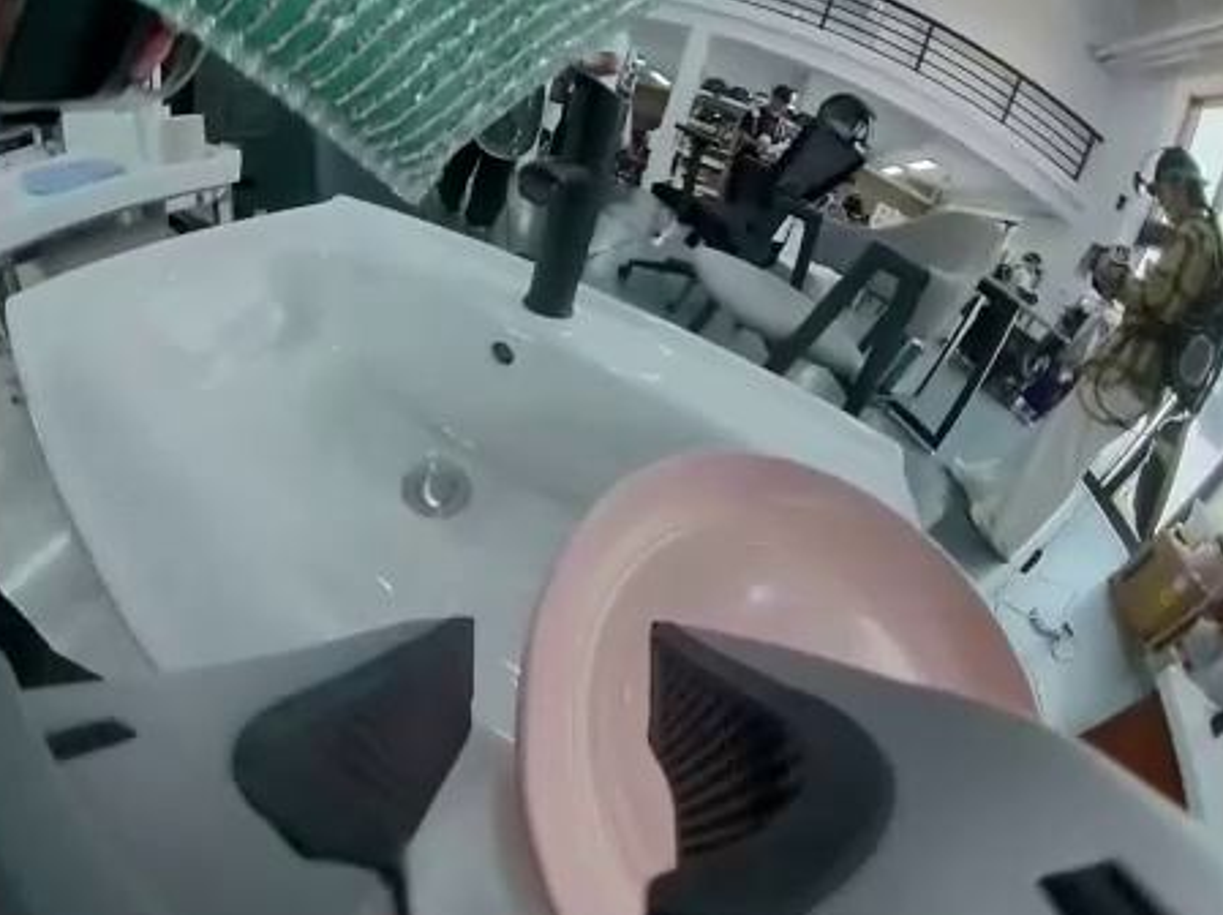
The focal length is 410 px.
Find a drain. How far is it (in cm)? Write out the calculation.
Pixel: (437, 488)
Edges: (401, 486), (472, 486)
Size in the image = 472 - 401 = 71 px
True size ~ 5.9 cm
Depth = focal length * true size / size in the image = 410 * 5.9 / 71 = 34.1 cm
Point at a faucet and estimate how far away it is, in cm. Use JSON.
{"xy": [581, 172], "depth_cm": 26.9}
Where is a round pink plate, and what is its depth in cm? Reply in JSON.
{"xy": [725, 543], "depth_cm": 15.3}
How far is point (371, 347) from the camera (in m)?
0.38
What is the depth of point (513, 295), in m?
0.35
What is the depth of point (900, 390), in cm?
178.7
